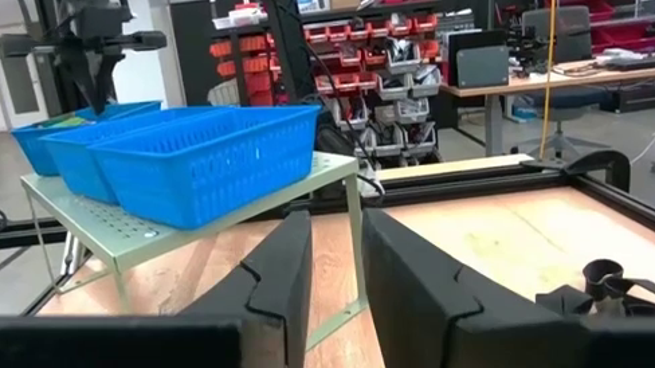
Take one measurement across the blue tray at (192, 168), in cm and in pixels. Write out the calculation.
Actual span ≈ 15.3 cm
Opposite edges: (116, 193), (313, 142)
Span in the image = √((313 - 116)² + (193 - 142)²) = 203 px
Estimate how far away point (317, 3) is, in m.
2.15
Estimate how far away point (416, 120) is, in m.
2.17
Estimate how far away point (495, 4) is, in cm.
441.3
